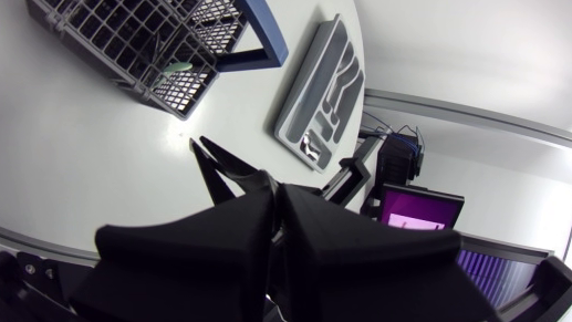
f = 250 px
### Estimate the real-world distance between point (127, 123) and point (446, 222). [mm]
It comes to 1396mm.

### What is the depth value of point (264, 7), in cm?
Roughly 14.4cm.

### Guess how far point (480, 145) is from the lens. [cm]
Looks like 143.3cm.

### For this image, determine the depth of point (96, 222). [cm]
Point (96, 222) sits about 27.1cm away.

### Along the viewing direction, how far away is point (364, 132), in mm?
Around 1561mm.

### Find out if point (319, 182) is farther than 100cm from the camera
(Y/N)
N

